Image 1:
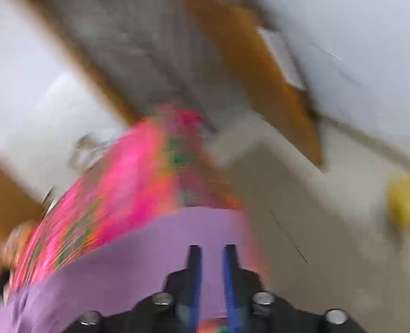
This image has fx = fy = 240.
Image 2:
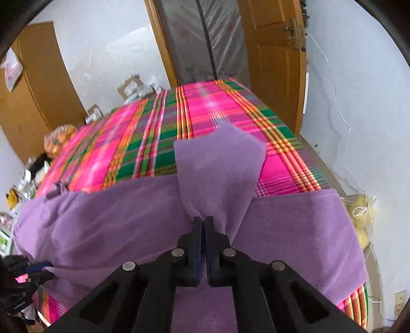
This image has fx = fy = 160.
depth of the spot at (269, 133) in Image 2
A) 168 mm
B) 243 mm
B)

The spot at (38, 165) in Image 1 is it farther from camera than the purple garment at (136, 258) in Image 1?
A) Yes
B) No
A)

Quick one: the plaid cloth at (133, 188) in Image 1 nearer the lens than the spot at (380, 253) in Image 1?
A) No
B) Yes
B)

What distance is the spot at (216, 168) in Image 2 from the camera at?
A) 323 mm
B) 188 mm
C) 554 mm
B)

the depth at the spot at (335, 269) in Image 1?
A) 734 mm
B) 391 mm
A)

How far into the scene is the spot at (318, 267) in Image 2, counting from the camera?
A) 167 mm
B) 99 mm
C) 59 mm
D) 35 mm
B)

